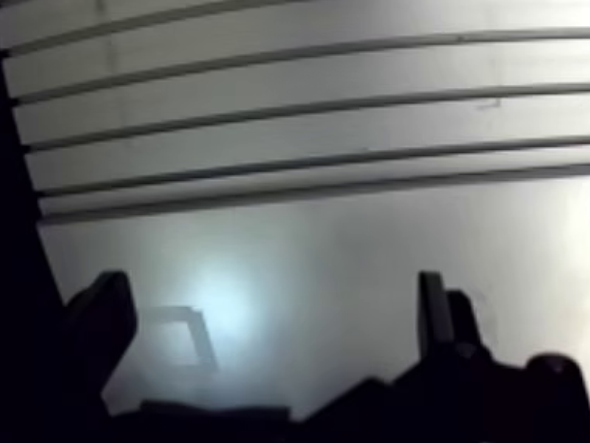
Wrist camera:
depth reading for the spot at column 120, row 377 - 66.5cm
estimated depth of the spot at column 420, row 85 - 49.6cm
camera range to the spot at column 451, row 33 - 47.6cm
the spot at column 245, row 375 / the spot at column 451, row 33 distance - 41.1cm
